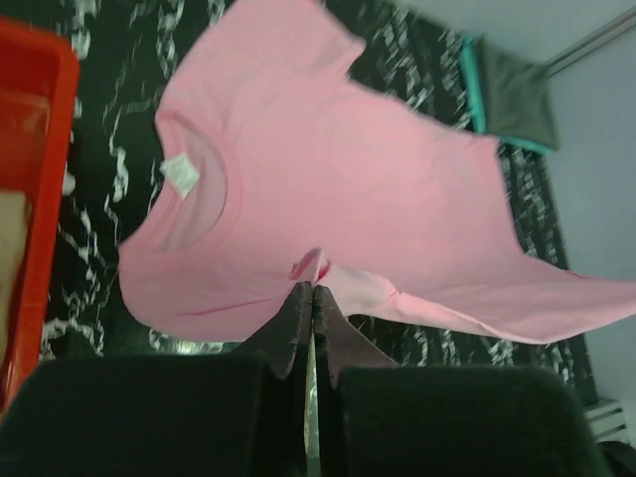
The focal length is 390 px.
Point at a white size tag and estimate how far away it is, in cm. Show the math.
Position in the image: (180, 171)
Edge pixels: (170, 159), (193, 187)
Apparent span = sqrt((193 - 170)^2 + (187 - 159)^2) = 36 px
Physical span: about 3.9 cm
Distance from the camera = focal length * physical span / apparent span = 390 * 3.9 / 36 = 42.2 cm
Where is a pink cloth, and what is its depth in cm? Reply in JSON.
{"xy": [310, 159], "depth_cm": 51.1}
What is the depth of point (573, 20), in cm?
76.4
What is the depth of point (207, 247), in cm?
41.1
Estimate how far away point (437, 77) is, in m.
0.70
